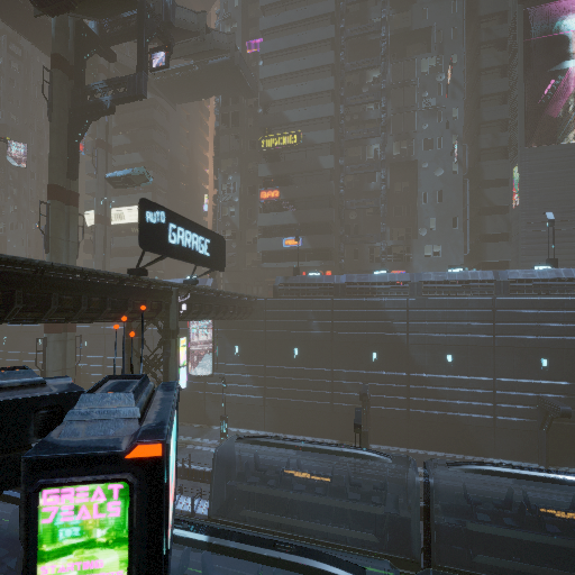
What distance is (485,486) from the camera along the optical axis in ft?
73.8

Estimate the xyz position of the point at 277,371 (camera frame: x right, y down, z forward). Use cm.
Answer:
(-96, 752, 3164)

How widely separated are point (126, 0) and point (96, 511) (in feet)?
103

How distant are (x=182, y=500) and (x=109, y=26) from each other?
33.4 meters

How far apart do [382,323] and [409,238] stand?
2038cm

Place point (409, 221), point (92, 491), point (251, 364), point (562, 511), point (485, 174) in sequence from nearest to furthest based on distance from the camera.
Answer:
point (92, 491) → point (562, 511) → point (251, 364) → point (485, 174) → point (409, 221)

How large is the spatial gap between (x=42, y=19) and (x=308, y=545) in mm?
52137

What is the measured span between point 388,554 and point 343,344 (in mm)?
18935

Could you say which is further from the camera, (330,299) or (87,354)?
(87,354)

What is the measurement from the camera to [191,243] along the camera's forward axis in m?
17.1

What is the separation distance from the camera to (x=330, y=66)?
141ft

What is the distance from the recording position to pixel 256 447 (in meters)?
27.7

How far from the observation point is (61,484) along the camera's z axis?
2.74 m

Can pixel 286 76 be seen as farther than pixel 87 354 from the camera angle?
Yes

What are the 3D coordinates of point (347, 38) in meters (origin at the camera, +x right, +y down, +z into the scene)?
(6.74, -28.73, 44.02)

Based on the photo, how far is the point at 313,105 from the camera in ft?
142

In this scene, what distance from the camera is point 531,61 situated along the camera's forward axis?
54.5 m

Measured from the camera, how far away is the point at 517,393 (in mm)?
27099

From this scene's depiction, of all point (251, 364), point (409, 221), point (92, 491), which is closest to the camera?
point (92, 491)

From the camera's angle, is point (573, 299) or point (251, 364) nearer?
point (573, 299)

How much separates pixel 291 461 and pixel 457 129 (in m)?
38.5

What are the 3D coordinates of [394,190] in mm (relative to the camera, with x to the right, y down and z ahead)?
(13359, -12145, 47403)

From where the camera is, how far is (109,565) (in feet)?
9.20
